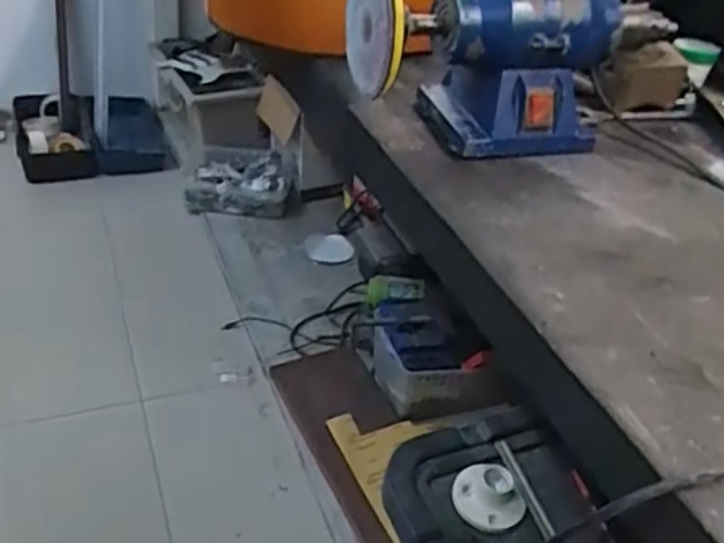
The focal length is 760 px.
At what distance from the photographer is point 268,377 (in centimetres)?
148.3

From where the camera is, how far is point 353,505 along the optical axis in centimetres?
127.4

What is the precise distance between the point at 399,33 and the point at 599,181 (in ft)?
0.741

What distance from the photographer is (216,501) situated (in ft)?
4.087

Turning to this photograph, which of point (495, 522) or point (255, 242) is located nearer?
point (495, 522)

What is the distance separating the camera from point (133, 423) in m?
1.360

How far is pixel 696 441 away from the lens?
43.5 cm

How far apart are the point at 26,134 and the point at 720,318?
6.247 ft

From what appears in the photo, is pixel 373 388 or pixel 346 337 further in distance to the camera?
pixel 346 337

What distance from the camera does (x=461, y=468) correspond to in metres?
0.892

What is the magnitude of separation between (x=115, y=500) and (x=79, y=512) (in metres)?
0.062

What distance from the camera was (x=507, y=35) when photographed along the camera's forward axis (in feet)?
2.209

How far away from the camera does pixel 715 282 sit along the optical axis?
56.9 cm

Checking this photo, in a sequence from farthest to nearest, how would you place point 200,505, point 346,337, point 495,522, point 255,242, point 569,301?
1. point 255,242
2. point 346,337
3. point 200,505
4. point 495,522
5. point 569,301

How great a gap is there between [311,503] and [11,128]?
1.344 m

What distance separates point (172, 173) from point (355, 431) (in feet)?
3.450

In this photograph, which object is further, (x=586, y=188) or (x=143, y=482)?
(x=143, y=482)

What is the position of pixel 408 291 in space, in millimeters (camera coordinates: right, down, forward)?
(96, 40, 1564)

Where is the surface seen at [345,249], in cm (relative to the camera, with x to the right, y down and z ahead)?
(-4.1, -5.5, 186.1)

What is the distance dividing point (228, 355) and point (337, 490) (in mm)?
408

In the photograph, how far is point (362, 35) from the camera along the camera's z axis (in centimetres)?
69.0

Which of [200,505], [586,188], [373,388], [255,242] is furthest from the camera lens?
[255,242]

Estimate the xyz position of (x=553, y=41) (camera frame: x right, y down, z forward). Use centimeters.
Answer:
(16.9, -20.3, 66.9)
